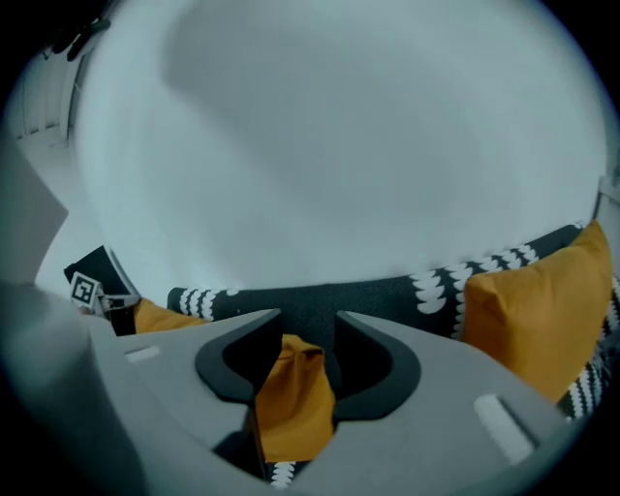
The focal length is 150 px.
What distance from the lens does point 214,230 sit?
253mm

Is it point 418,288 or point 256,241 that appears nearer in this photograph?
point 418,288

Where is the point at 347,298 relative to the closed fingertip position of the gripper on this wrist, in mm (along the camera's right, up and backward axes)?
(68, -32, -116)

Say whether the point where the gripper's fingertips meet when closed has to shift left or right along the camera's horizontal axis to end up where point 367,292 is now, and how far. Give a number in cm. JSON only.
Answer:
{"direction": "right", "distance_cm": 10.0}

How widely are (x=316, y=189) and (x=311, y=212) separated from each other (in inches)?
1.32

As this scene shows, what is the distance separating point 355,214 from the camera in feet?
0.637

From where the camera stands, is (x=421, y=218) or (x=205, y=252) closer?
(x=421, y=218)

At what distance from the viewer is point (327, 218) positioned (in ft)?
0.670

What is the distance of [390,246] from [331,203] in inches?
4.39

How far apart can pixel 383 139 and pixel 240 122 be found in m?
0.192

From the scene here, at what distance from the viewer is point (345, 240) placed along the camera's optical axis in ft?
0.707

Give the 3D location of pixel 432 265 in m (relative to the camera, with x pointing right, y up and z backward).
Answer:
(0.210, -0.033, -0.204)

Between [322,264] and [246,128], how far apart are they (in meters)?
0.240

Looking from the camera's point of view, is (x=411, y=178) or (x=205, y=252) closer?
(x=411, y=178)

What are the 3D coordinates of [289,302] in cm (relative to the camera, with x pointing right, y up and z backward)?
(-3.6, -10.2, -25.2)

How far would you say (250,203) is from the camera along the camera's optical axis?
215 millimetres

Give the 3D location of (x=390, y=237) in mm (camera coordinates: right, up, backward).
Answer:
(121, 13, -200)

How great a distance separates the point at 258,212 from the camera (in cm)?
22.0

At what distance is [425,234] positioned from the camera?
185mm

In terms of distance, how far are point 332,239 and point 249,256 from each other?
15.9 cm

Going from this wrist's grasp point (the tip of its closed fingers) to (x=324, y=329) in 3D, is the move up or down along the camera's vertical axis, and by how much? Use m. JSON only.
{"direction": "down", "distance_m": 0.086}

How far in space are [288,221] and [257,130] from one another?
5.44 inches

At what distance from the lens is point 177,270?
14.14 inches

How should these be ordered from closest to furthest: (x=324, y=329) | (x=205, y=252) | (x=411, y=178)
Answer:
(x=411, y=178) < (x=324, y=329) < (x=205, y=252)

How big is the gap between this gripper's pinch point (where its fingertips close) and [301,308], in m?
0.146

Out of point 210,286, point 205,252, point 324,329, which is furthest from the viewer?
point 210,286

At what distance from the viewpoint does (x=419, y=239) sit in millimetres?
191
